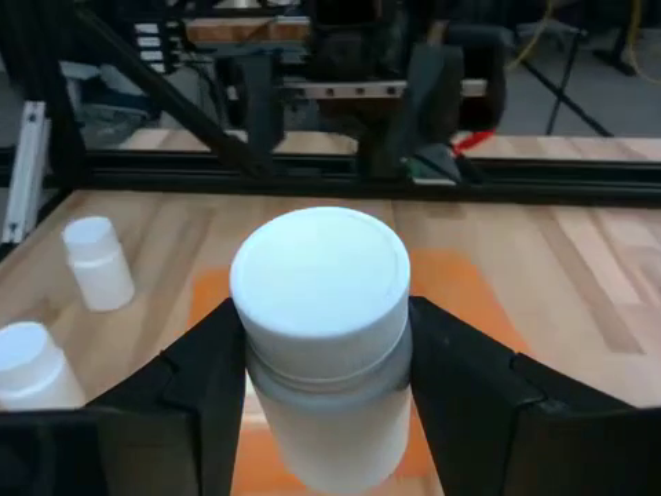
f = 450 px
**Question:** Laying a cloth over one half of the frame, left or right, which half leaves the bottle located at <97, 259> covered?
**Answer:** left

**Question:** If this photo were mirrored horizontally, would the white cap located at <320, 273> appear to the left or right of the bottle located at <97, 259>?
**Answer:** left

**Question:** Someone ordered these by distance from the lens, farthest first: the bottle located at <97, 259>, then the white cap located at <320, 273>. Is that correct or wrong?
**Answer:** correct

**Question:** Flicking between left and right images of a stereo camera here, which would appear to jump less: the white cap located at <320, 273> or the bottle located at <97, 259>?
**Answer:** the bottle

